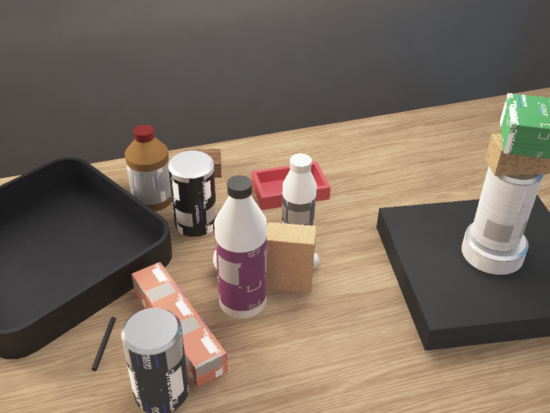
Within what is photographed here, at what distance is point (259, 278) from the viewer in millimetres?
867

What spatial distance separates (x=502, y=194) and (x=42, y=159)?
1.00 m

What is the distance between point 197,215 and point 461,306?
1.301 feet

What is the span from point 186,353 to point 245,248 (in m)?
0.15

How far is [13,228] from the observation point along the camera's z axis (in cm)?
102.9

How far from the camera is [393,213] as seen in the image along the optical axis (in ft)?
3.31

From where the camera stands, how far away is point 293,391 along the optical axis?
81.5 cm

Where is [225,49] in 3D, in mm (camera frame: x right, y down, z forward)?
(-105, -333, 1413)

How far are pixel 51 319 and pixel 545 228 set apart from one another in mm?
709

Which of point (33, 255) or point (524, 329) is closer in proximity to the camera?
point (524, 329)

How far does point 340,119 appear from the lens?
162.5 centimetres

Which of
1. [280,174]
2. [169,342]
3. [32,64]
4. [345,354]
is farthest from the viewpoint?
[32,64]

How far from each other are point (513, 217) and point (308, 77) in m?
0.77

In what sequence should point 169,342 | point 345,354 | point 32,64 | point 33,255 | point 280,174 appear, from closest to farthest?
point 169,342 < point 345,354 < point 33,255 < point 280,174 < point 32,64

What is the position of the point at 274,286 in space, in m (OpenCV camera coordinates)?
(-0.001, 0.113, 0.938)

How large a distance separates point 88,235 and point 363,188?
0.45 metres

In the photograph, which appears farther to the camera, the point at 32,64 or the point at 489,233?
the point at 32,64

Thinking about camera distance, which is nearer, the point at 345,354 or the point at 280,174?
the point at 345,354

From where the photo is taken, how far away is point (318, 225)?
3.436 feet

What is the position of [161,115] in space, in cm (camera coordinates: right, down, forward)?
(-24.9, -20.0, 146.7)

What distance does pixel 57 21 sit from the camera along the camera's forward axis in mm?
1269

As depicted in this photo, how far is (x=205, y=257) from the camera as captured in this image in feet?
3.25

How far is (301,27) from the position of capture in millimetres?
1436
